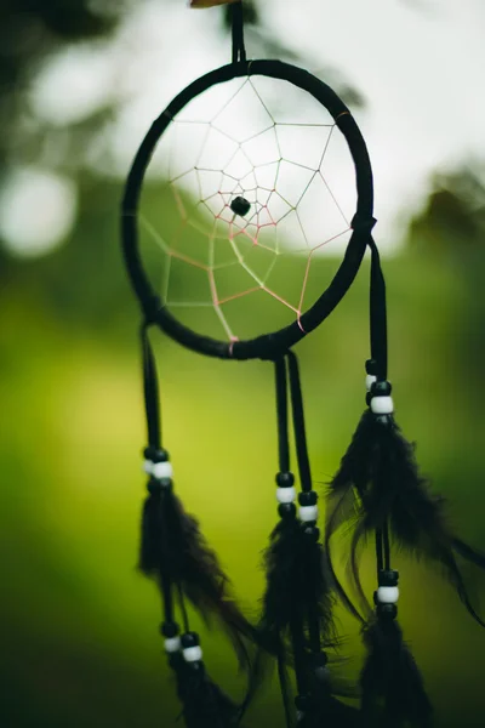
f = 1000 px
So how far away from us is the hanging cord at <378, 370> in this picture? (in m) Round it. 0.33 metres.
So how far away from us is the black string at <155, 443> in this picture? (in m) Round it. 0.36 metres.
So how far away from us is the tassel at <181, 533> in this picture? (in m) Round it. 0.35 metres.
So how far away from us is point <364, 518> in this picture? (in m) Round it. 0.33 metres.
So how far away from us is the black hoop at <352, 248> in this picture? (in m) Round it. 0.32 metres.
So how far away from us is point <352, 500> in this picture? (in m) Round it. 0.33 metres.
